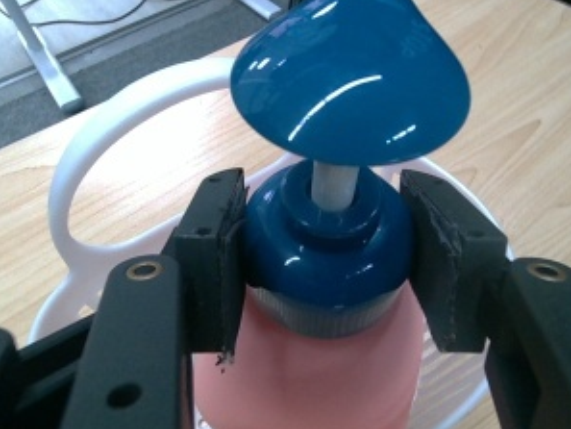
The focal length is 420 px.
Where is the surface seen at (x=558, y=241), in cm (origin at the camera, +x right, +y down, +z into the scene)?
(15.4, 1.5, 22.9)

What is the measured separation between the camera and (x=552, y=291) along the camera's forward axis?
6.5cm

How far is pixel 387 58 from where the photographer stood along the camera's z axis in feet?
0.173

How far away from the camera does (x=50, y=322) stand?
12.3 cm

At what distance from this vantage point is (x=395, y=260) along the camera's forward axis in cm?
7.9

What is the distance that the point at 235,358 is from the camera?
0.314ft

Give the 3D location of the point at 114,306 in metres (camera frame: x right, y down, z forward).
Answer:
(-0.026, 0.014, 0.064)

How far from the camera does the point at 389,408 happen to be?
94 mm

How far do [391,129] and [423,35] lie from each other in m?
0.014

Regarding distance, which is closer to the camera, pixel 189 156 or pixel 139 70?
pixel 189 156

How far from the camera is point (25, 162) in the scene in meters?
0.287

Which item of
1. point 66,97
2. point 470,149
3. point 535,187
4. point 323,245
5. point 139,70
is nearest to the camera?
point 323,245

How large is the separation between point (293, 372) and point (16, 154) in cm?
28.7

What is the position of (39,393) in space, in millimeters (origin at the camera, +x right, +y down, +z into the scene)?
(-36, 26, 63)

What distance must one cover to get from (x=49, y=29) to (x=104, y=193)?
1.646 meters

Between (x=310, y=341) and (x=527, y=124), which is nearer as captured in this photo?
(x=310, y=341)

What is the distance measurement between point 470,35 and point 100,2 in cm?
171.6

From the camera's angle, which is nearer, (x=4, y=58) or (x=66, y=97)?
(x=66, y=97)

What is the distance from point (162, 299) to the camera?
0.066m

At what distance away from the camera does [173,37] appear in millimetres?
1488

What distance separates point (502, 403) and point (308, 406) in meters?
0.040

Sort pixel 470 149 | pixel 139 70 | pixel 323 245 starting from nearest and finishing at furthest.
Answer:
pixel 323 245 < pixel 470 149 < pixel 139 70

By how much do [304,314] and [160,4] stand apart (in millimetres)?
1816
